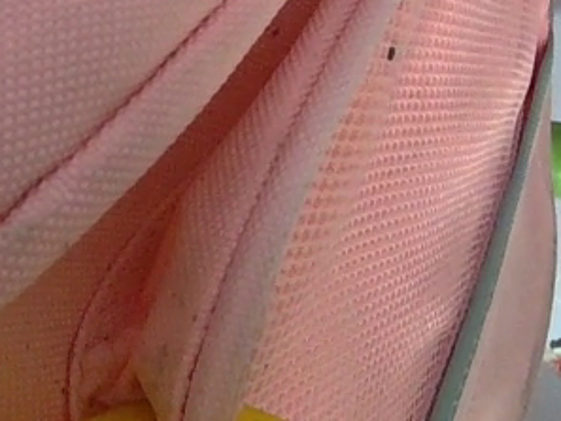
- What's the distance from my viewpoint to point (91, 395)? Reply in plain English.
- 0.083m, roughly.
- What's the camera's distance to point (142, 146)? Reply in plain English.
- The camera is 0.069m from point (142, 146).
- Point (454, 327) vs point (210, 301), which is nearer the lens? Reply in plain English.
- That's point (210, 301).
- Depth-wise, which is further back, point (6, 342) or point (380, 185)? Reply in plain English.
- That would be point (380, 185).
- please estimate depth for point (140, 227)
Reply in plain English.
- 0.083m.
